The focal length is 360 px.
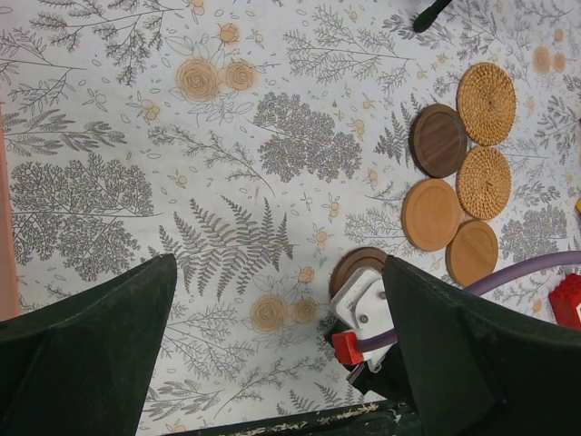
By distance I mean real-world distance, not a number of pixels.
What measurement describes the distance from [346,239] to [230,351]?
17.1 cm

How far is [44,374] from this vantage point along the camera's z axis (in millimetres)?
68

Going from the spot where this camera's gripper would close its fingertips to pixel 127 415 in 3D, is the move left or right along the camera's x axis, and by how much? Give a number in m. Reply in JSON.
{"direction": "left", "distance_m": 0.045}

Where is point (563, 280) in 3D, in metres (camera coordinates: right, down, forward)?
(0.443, 0.093, 0.557)

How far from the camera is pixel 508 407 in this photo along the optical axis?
6.9 centimetres

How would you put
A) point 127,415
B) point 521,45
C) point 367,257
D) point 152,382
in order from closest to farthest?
point 127,415, point 152,382, point 367,257, point 521,45

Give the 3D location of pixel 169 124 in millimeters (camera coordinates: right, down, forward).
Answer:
(-103, -87, 320)

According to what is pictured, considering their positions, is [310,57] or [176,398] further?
[310,57]

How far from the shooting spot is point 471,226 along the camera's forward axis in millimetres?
464

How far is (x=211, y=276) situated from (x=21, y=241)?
15.8 centimetres

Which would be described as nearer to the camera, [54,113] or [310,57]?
[54,113]

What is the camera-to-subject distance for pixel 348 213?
398 millimetres

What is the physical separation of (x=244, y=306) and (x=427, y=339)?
269 millimetres

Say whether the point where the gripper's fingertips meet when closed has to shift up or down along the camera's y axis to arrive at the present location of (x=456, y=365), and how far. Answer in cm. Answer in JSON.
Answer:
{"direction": "down", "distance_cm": 1.8}

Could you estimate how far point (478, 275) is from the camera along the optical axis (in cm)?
47.5

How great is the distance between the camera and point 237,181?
34.7 cm

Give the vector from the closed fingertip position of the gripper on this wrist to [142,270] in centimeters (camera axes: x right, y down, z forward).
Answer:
(-4.6, -0.1, -2.9)

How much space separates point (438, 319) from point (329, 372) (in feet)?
1.100

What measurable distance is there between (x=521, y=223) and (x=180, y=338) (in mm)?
488

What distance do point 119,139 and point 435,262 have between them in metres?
0.386

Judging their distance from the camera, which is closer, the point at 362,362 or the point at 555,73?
the point at 362,362

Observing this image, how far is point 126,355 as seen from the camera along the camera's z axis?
0.103 m

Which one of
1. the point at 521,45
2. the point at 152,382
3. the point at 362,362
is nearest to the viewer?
the point at 362,362

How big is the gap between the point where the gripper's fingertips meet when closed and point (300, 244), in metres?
0.229

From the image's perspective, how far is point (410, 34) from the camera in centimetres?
41.6

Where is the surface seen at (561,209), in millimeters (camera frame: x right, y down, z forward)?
(431, -18, 545)

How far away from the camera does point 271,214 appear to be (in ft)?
1.191
